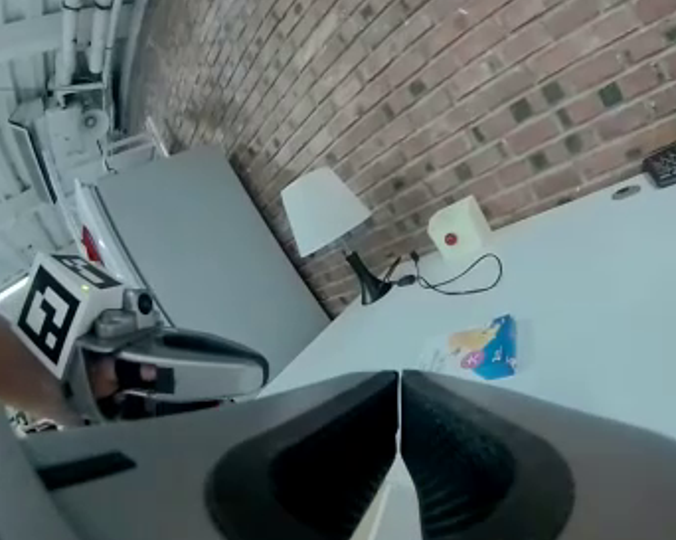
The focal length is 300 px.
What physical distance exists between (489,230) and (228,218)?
2.989ft

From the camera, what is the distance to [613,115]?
0.369m

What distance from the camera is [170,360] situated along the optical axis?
0.191m

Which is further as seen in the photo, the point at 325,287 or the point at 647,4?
the point at 325,287

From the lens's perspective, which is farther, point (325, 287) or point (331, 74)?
point (325, 287)

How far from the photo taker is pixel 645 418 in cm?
13.8

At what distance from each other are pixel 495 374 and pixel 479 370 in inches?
0.69

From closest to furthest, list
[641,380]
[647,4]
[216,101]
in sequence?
1. [641,380]
2. [647,4]
3. [216,101]

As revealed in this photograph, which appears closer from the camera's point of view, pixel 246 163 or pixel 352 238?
pixel 352 238

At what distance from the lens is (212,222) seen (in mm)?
1079

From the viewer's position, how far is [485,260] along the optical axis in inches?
22.09

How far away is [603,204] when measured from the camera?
1.310ft

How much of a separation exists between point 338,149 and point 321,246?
0.344m

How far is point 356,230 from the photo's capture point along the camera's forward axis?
0.993m

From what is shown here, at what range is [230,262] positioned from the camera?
1.088 m

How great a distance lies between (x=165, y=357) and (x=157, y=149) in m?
1.771

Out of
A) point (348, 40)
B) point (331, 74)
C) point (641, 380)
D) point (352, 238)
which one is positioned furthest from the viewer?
point (352, 238)

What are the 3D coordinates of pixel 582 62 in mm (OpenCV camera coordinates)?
(447, -390, 358)

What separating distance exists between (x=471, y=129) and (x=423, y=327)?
0.454 m

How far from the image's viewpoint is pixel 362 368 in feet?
1.685

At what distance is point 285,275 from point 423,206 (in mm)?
648

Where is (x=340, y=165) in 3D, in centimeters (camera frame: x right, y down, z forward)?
(0.2, -32.0, 88.9)

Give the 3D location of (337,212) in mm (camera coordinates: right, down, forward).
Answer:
(-4, -133, 694)
